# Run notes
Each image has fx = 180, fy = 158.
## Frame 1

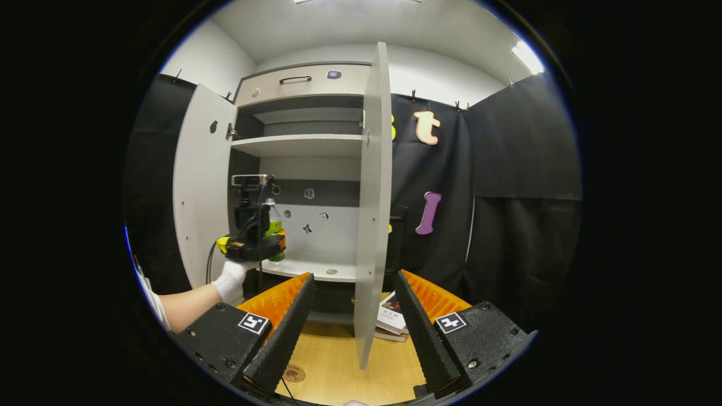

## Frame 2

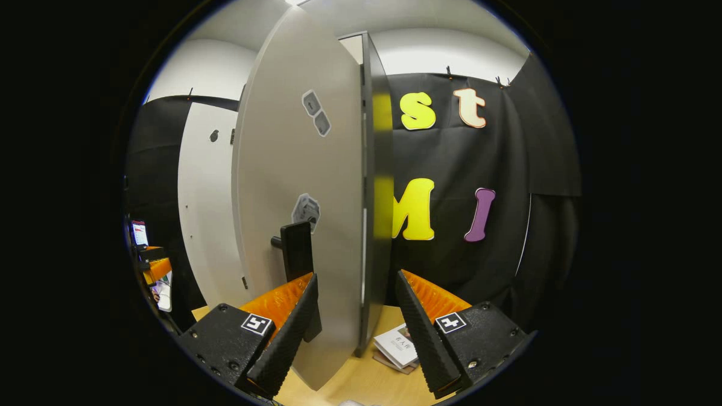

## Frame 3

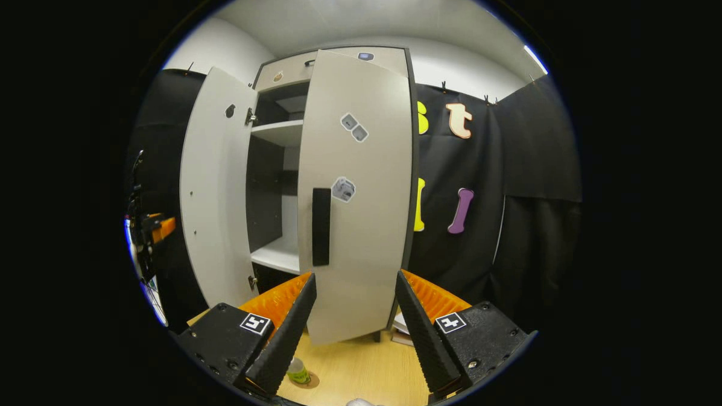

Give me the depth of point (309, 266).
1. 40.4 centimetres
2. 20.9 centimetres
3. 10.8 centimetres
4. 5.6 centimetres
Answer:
1. 40.4 centimetres
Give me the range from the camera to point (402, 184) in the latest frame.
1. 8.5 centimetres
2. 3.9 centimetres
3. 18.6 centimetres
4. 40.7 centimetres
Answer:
4. 40.7 centimetres
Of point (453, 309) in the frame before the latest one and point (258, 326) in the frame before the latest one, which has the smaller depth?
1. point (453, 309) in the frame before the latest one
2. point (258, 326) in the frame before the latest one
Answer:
2. point (258, 326) in the frame before the latest one
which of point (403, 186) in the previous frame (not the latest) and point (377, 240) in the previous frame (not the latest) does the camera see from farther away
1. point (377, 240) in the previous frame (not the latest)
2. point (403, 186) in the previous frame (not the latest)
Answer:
2. point (403, 186) in the previous frame (not the latest)
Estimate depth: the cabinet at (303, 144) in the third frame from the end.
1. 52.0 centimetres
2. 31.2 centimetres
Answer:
1. 52.0 centimetres
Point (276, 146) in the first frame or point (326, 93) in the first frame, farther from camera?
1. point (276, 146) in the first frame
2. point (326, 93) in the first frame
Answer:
1. point (276, 146) in the first frame
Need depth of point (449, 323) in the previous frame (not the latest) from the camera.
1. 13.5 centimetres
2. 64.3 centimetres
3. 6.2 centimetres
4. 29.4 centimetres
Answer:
3. 6.2 centimetres
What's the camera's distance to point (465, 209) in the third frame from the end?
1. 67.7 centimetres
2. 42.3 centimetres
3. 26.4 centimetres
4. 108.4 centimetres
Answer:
4. 108.4 centimetres
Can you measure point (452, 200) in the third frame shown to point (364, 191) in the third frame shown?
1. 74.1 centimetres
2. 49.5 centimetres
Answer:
1. 74.1 centimetres
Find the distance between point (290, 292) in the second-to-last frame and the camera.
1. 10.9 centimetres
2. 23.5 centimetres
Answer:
1. 10.9 centimetres
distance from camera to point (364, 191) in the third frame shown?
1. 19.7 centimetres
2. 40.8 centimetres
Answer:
2. 40.8 centimetres
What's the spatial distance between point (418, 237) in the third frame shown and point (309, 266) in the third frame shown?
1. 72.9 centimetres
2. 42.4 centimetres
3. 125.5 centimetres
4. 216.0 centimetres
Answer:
1. 72.9 centimetres
